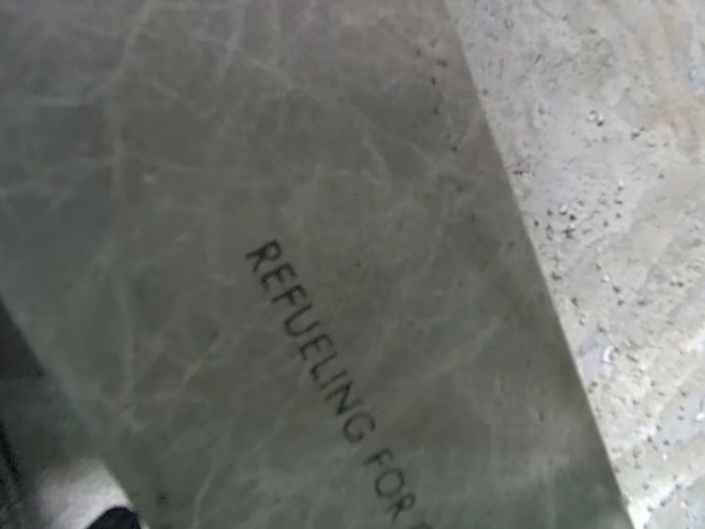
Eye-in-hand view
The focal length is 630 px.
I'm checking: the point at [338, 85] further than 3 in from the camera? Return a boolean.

true

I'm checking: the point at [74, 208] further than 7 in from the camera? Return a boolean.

false

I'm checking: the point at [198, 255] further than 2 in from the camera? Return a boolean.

true

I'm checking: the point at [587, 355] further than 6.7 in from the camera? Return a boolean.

false

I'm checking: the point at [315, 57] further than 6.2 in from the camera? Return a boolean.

false

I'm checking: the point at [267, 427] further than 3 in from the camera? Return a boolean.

true

